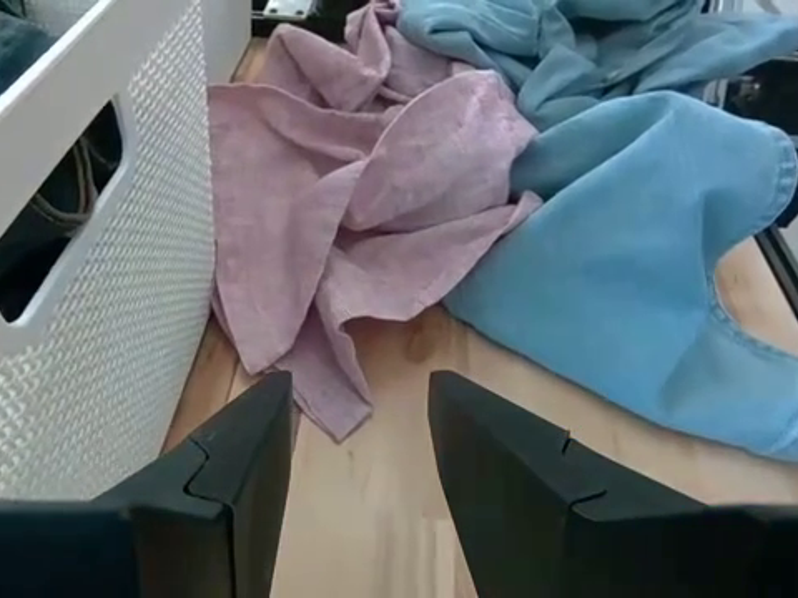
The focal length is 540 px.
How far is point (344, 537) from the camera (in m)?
0.272
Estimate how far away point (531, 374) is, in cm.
33.3
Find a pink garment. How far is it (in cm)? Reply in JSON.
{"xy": [369, 249], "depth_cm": 33.2}
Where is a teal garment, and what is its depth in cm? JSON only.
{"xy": [665, 175], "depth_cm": 26.3}
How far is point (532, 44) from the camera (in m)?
0.374
